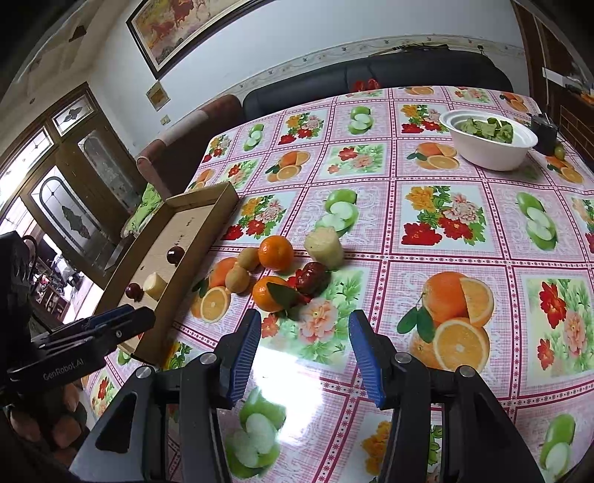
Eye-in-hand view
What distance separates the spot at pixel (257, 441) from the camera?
0.132 m

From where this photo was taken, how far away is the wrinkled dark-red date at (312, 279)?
0.201 m

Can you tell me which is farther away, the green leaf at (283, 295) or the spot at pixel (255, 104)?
the spot at pixel (255, 104)

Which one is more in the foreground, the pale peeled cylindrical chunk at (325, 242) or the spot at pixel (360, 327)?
the spot at pixel (360, 327)

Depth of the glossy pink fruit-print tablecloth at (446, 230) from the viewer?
0.195 m

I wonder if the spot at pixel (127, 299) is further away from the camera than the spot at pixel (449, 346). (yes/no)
yes

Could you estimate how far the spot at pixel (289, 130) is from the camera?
0.434 m

